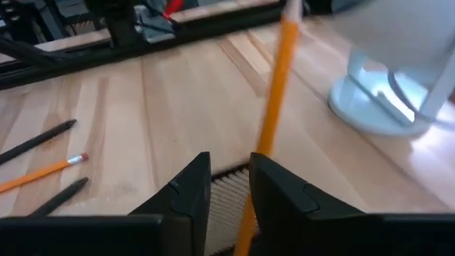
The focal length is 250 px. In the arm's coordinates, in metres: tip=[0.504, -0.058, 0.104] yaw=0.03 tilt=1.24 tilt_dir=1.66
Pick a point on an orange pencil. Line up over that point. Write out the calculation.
Orange pencil: at (80, 158)
Where the gripper would land: below the picture
Gap right in the picture ~ -0.177 m
Gap up in the picture ~ 0.115 m
Picture right, in the arm's axes = (cos(yaw), sin(yaw)) = (cos(0.03), sin(0.03)) = (1.000, 0.030)
Picture up, in the arm's axes = (-sin(yaw), cos(yaw)) = (-0.030, 1.000)
Move = gap right * picture right + gap up * picture up = -0.177 * (1.000, 0.030) + 0.115 * (-0.030, 1.000) = (-0.180, 0.110) m
New position = tip + move = (0.504, -0.058) + (-0.180, 0.110) = (0.324, 0.052) m
Distance to move = sqrt((-0.180)**2 + 0.110**2) = 0.211 m
Lined up to begin with (within 0.02 m)? 0.211 >= 0.02, so no
